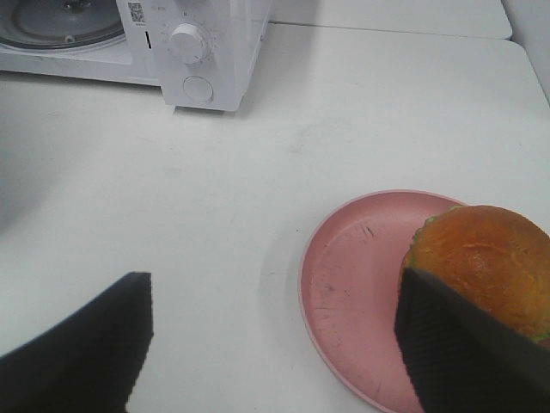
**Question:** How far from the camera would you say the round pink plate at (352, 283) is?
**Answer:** 385 millimeters

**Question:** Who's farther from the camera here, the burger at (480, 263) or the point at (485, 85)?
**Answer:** the point at (485, 85)

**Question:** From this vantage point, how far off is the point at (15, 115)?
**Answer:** 543 millimeters

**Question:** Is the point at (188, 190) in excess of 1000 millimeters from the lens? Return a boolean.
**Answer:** false

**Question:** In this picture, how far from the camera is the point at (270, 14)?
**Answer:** 709 millimeters

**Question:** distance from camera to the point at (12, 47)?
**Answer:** 549 millimeters

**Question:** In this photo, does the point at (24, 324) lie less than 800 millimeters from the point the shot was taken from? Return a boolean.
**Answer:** true

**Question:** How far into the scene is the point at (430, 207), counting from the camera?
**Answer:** 423 millimeters

